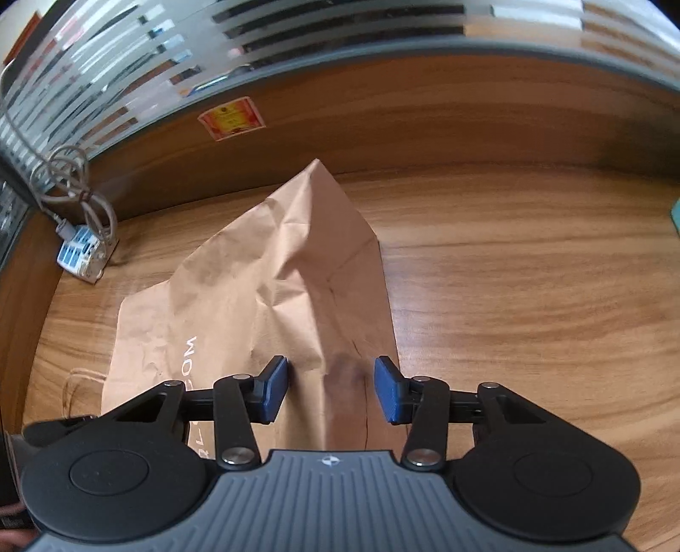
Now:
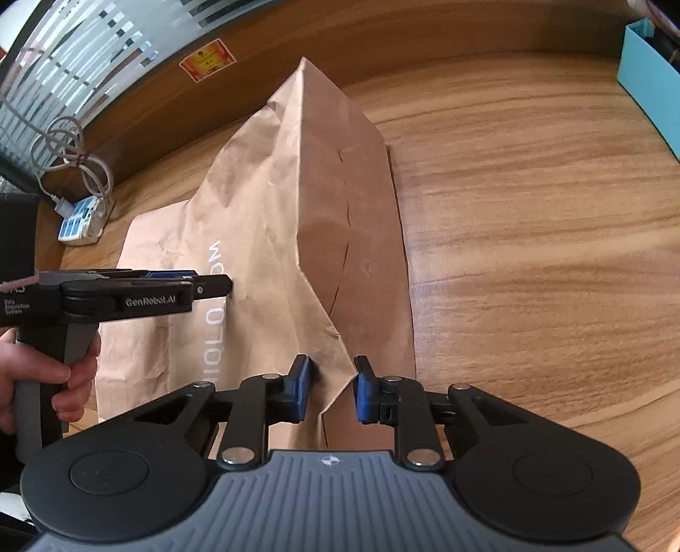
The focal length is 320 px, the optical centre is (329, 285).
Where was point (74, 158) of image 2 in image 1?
[77, 192]
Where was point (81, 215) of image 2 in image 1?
[81, 248]
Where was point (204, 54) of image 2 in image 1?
[228, 112]
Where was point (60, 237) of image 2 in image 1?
[59, 260]
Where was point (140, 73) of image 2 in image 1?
[156, 116]
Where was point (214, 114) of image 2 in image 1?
[233, 178]
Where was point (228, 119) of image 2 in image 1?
[248, 186]
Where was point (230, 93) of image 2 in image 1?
[253, 160]
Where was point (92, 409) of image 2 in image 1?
hidden
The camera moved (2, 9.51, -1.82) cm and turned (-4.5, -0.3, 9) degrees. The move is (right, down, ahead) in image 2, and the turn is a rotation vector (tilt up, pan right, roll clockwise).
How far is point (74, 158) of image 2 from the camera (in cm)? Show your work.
In image 1: (77, 192)
Lens distortion: too large to triangulate
Estimated depth ≈ 34.2 cm
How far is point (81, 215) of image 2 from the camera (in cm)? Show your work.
In image 1: (81, 248)
Lens distortion: too large to triangulate
Estimated depth ≈ 43.6 cm
